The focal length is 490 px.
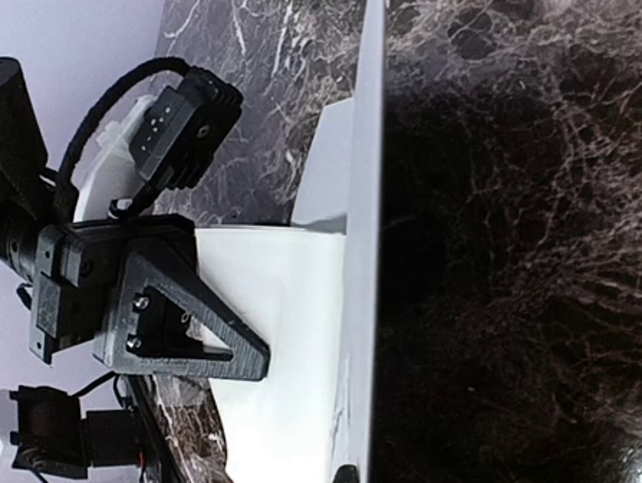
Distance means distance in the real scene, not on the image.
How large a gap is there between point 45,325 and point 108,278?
3.8 cm

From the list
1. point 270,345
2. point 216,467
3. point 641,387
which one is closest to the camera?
point 641,387

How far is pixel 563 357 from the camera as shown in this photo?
95mm

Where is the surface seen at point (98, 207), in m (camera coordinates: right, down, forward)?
(-0.104, -0.015, 0.215)

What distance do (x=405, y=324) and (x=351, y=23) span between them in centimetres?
11.4

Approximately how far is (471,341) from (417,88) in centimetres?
7.6

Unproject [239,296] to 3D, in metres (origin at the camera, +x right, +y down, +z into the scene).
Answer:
(-0.035, 0.023, 0.207)

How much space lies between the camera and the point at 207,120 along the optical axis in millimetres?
204

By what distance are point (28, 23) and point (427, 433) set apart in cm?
67.8

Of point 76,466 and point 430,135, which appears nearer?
point 430,135

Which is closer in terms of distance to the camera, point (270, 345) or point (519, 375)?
point (519, 375)

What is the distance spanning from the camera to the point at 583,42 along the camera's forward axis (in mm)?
92

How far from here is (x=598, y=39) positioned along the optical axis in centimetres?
8.9

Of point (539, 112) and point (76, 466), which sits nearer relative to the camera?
point (539, 112)

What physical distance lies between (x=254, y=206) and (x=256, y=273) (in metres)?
0.055

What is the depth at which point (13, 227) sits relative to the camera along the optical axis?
9.31 inches

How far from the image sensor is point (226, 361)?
20.9cm

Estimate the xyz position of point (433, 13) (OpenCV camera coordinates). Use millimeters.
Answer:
(33, -69, 136)

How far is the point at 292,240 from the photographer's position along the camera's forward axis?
0.595 ft

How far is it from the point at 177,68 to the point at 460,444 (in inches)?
7.20

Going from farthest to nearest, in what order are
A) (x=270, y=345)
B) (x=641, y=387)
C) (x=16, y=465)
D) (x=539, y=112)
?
(x=16, y=465)
(x=270, y=345)
(x=539, y=112)
(x=641, y=387)

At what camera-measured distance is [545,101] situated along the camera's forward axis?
0.102 metres

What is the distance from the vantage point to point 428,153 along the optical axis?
13.6 centimetres
